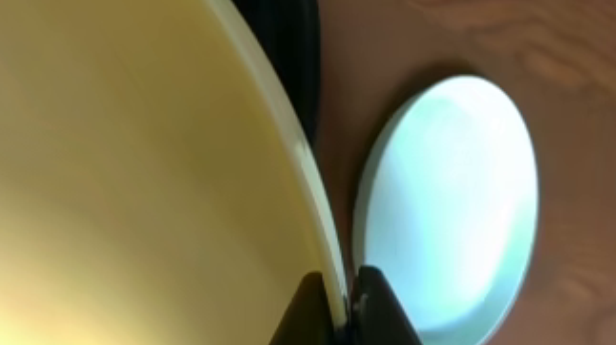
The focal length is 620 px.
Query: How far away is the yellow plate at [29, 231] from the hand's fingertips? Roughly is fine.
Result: 7 cm.
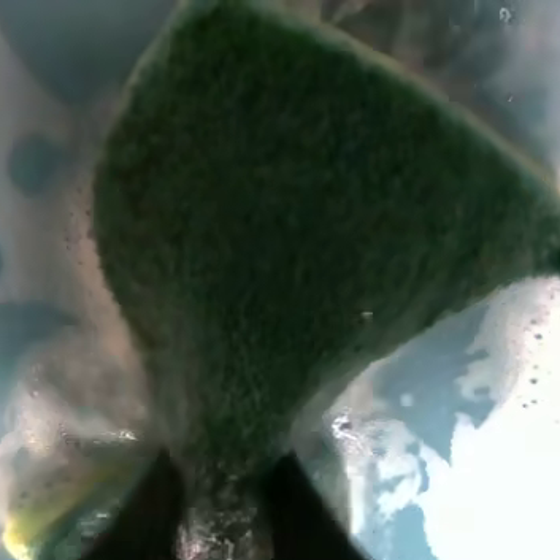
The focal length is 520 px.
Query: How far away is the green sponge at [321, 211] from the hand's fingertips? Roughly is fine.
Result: 5 cm.
